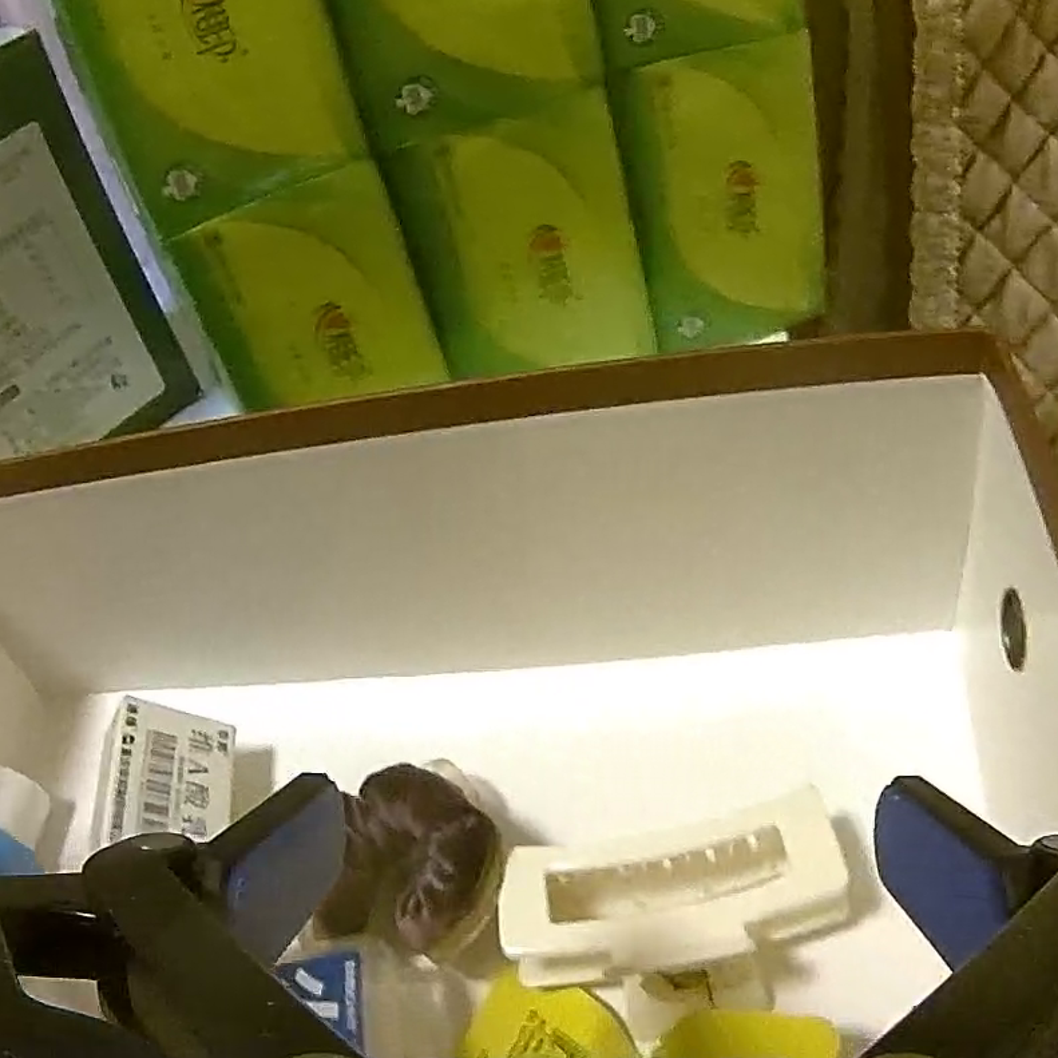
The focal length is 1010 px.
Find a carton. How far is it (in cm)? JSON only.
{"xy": [512, 214], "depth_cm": 33.5}
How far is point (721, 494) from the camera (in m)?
0.252
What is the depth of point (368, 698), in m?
0.317
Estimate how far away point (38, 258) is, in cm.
35.4
